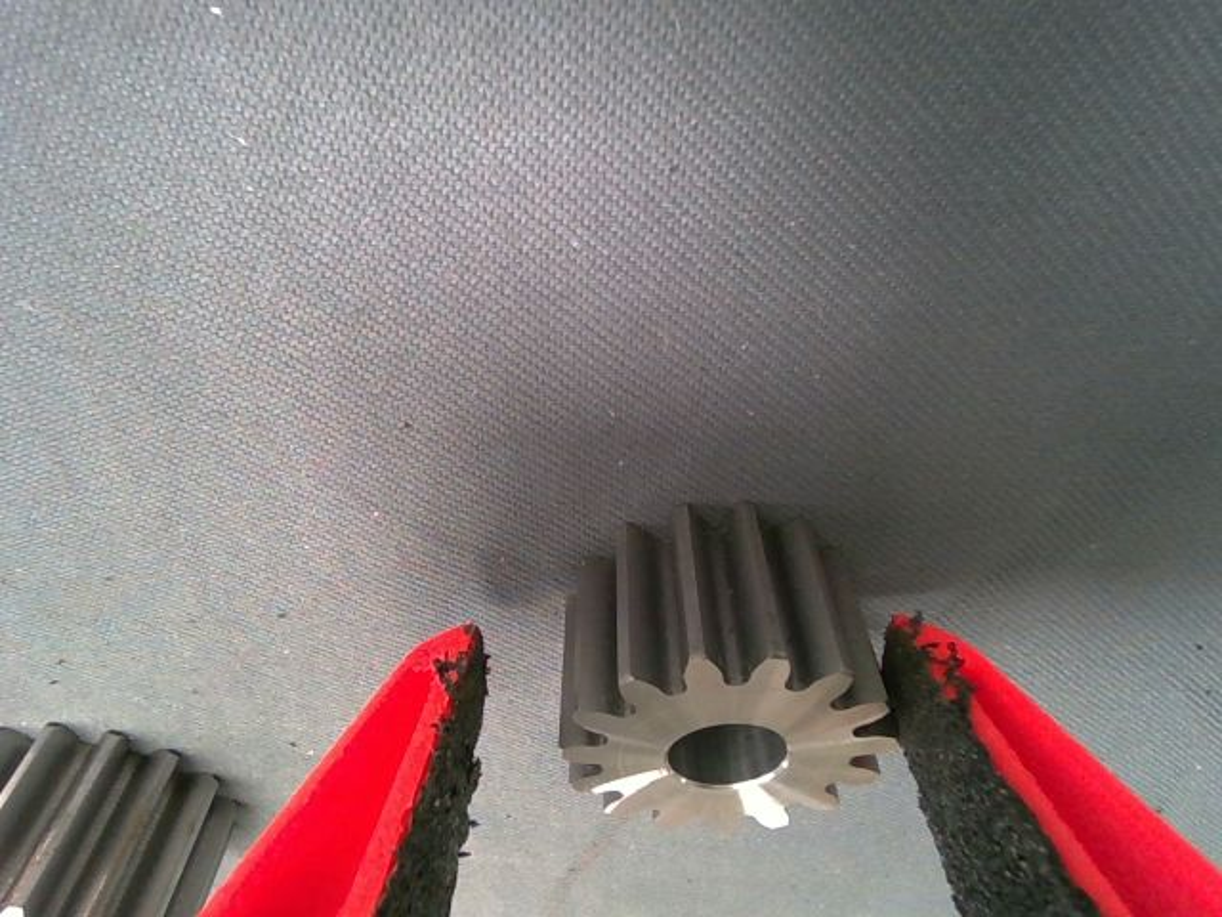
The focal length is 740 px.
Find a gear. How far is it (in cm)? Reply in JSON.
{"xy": [722, 686], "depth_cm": 8.1}
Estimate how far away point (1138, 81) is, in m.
0.066
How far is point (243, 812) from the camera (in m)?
0.147
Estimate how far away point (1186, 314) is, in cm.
8.1
